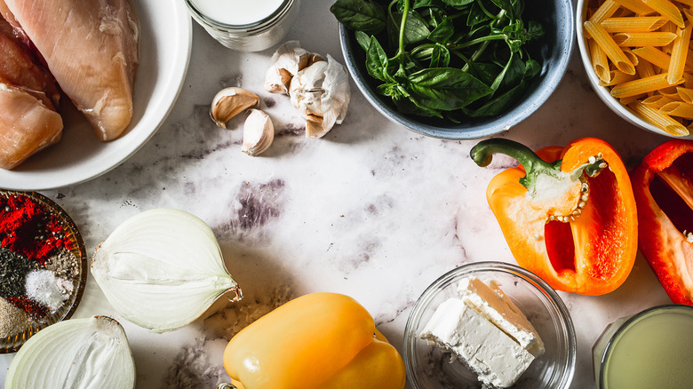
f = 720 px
does the halved orange bell pepper at (x=565, y=212) sit further than 99 centimeters away from the lens
(yes/no)
no
Less than 30 centimeters between the lens and the pepper stem at (x=517, y=154)? (yes/no)
no
quick q: the fresh basil leaf at (x=445, y=88) under 60 centimeters from the cam? (yes/no)
yes
Distance of the spot at pixel (x=454, y=130) from the lens?
42.4 centimeters
How far do you reckon the uncooked penne pasta at (x=641, y=85) is from the halved orange bell pepper at (x=565, y=212)?
8.3 centimeters
Measure the pepper stem at (x=517, y=154) to the spot at pixel (x=386, y=329), straight line.
14.0 centimeters
How far apart, point to point, are the spot at pixel (x=6, y=289) and the spot at pixel (x=613, y=210)?
36.9 centimeters
I want to know how far the uncooked penne pasta at (x=641, y=85) is from the camera.
41.2 centimeters
